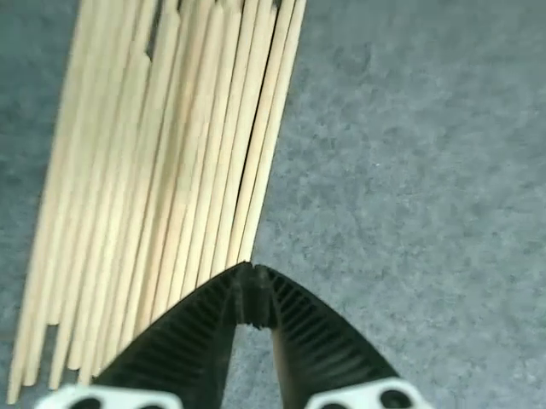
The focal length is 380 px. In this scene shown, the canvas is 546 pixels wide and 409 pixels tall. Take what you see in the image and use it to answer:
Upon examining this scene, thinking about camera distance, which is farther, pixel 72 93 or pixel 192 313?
pixel 72 93

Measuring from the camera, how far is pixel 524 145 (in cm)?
19.6

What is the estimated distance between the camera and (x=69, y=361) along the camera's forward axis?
18.0 cm

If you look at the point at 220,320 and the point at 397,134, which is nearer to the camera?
the point at 220,320

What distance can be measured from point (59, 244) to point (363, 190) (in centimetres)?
14.4

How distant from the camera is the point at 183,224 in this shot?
0.177 m

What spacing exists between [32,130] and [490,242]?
0.744ft

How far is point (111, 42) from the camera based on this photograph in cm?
16.8

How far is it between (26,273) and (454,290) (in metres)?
0.208

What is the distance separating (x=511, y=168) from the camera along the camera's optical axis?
0.643 feet

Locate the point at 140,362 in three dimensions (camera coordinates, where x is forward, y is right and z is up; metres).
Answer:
(0.085, -0.031, -0.035)

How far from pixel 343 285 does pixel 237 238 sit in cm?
5.8

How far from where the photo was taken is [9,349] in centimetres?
18.0

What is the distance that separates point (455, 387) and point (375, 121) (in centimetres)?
14.5

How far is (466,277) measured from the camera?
7.80 inches

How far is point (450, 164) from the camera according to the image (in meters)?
0.193

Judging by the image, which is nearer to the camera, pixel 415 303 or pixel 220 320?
pixel 220 320

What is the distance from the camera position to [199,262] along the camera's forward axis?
7.07 inches

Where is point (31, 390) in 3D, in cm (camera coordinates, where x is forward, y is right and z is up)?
(18.3, -12.1, -8.9)

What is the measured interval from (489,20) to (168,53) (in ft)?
0.509

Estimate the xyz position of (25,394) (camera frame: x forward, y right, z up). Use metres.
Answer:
(0.183, -0.124, -0.091)
